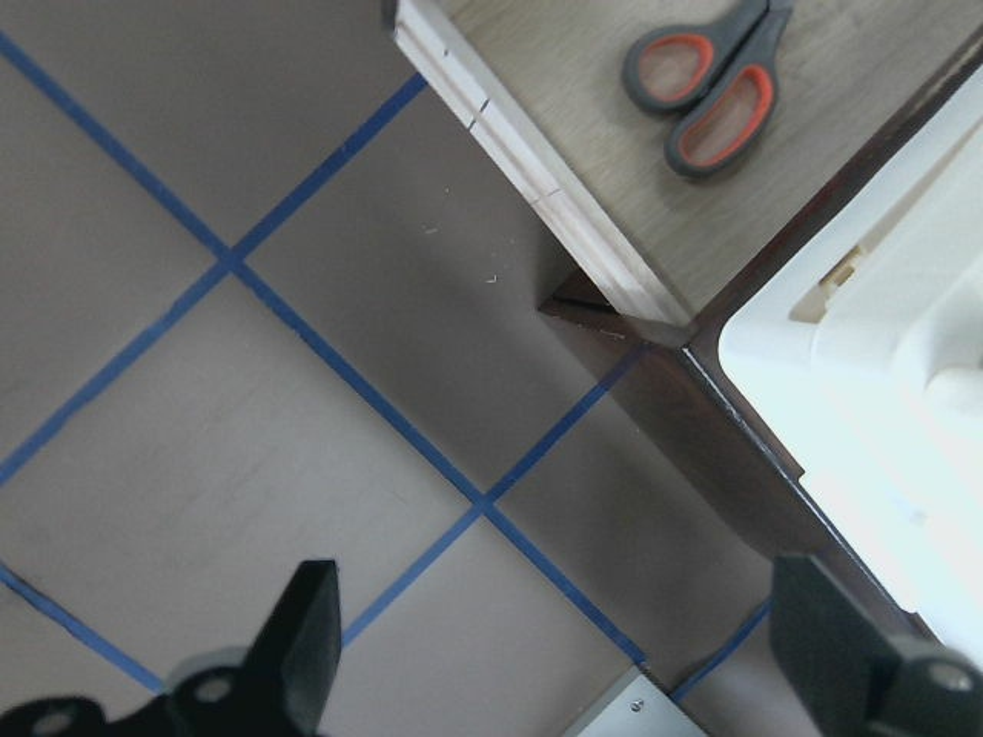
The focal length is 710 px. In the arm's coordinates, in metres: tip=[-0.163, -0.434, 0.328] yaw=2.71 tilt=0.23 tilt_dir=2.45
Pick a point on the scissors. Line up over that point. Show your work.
Scissors: at (708, 72)
Where the gripper would land: (406, 378)
Error right in the image ≈ 0.138 m
Error up in the image ≈ 0.168 m
Image right, in the arm's axes = (cos(yaw), sin(yaw)) = (cos(2.71), sin(2.71)) = (-0.908, 0.418)
Image up, in the arm's axes = (-sin(yaw), cos(yaw)) = (-0.418, -0.908)
Move = error right × image right + error up × image up = 0.138 × (-0.908, 0.418) + 0.168 × (-0.418, -0.908) = (-0.196, -0.095) m
Goal = tip + move = (-0.163, -0.434) + (-0.196, -0.095) = (-0.359, -0.529) m
Distance to move = √((-0.196)² + (-0.095)²) = 0.218 m
Lined up already (within 0.02 m)? 0.218 ≥ 0.02, so no
